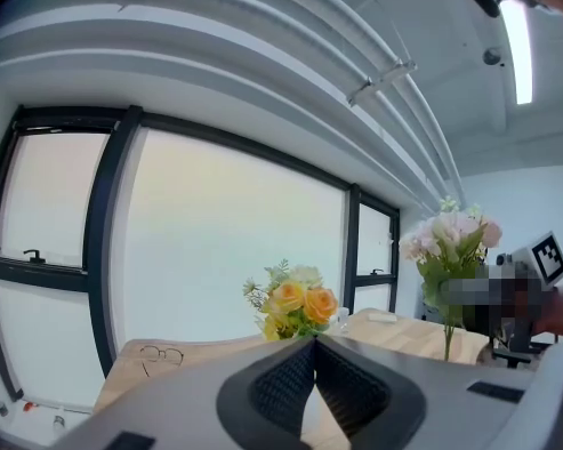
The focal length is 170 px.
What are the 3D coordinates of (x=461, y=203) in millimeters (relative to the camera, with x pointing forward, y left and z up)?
(1735, -2607, 425)

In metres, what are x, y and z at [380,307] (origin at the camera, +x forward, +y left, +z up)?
(1.659, -1.158, -0.966)

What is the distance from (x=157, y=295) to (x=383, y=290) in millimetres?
2120

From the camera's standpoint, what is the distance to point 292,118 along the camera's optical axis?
3.015ft

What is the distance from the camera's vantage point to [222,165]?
1080 mm

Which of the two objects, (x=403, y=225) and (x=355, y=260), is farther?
(x=403, y=225)

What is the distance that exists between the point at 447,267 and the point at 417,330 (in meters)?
0.791

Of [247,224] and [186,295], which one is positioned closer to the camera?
[186,295]

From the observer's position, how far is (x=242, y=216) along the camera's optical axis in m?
1.100

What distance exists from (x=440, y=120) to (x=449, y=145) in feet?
1.924

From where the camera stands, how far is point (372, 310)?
3.309 feet

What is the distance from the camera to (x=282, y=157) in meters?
1.216

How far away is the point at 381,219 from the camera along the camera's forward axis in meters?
1.792

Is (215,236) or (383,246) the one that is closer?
(215,236)

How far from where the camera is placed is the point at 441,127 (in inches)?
79.08

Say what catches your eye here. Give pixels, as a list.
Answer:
- yellow flowers (294, 299)

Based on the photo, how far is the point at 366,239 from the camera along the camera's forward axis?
160.0 cm

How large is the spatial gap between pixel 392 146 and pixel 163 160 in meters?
1.651
